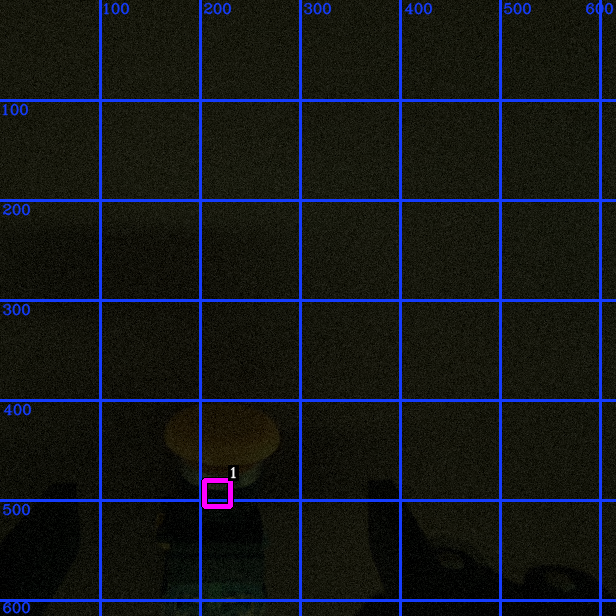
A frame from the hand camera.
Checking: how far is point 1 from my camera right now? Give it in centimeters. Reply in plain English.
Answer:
It's roughly 15.8 cm from the lens.
